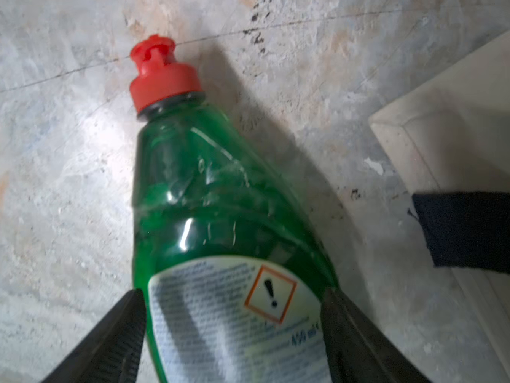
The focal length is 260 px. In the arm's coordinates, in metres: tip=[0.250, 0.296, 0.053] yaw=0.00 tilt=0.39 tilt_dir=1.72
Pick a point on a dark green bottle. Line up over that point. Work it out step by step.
Dark green bottle: pixel (235, 272)
Spot straight below the gripper: (229, 305)
Offset right in the picture ~ 0.002 m
Offset up in the picture ~ 0.014 m
Picture right, in the arm's axes = (cos(yaw), sin(yaw)) = (cos(0.00), sin(0.00)) = (1.000, 0.000)
Picture up, in the arm's axes = (-sin(yaw), cos(yaw)) = (0.000, 1.000)
Move = offset right * picture right + offset up * picture up = 0.002 * (1.000, 0.000) + 0.014 * (0.000, 1.000) = (0.002, 0.014) m
Target = tip + move = (0.250, 0.296) + (0.002, 0.014) = (0.252, 0.310) m
Length of the move = sqrt(0.002**2 + 0.014**2) = 0.014 m
Lined up before the move (within 0.02 m)? 0.014 < 0.02, so yes
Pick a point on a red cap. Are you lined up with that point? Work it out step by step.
Red cap: pixel (166, 79)
Spot straight below the gripper: (229, 305)
Offset right in the picture ~ -0.026 m
Offset up in the picture ~ 0.079 m
Picture right, in the arm's axes = (cos(yaw), sin(yaw)) = (cos(0.00), sin(0.00)) = (1.000, 0.000)
Picture up, in the arm's axes = (-sin(yaw), cos(yaw)) = (0.000, 1.000)
Move = offset right * picture right + offset up * picture up = -0.026 * (1.000, 0.000) + 0.079 * (0.000, 1.000) = (-0.026, 0.079) m
Target = tip + move = (0.250, 0.296) + (-0.026, 0.079) = (0.224, 0.375) m
Length of the move = sqrt((-0.026)**2 + 0.079**2) = 0.083 m
Lined up (within 0.02 m)? 0.083 >= 0.02, so no
